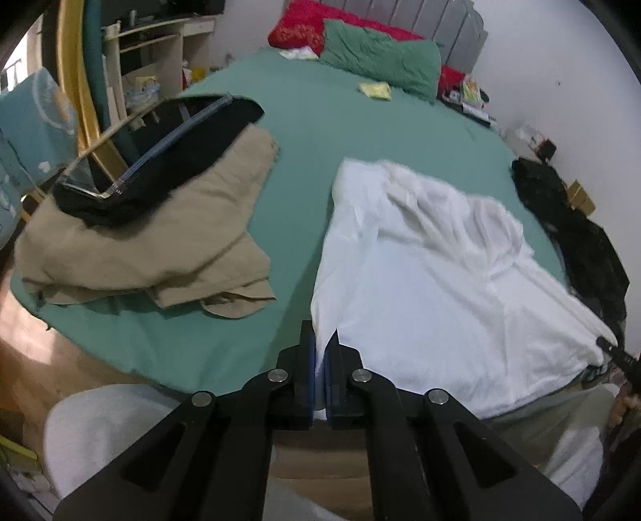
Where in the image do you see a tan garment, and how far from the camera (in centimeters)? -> <152, 241>, 17.8 cm
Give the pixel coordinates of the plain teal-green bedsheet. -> <341, 120>
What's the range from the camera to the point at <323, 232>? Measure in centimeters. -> 31.2
